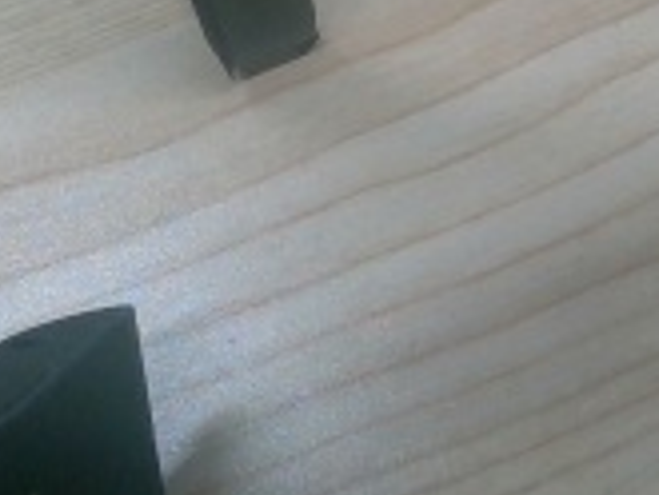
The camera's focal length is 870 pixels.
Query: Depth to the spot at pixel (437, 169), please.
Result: 14.4 centimeters
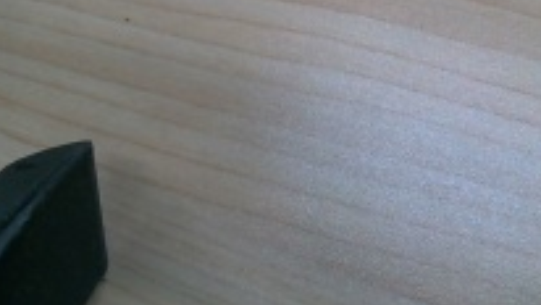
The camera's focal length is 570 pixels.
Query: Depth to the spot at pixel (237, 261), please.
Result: 8.8 centimeters
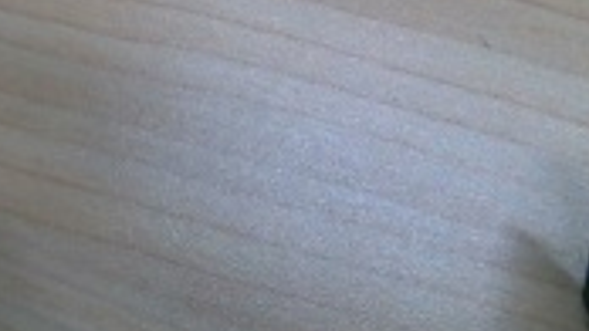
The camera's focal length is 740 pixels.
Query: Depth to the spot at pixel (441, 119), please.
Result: 10.1 centimeters
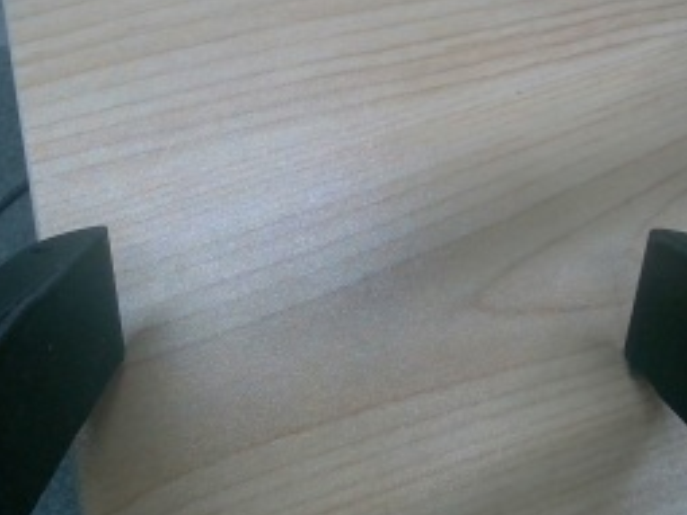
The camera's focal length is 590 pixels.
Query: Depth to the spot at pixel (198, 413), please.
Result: 12.0 centimeters
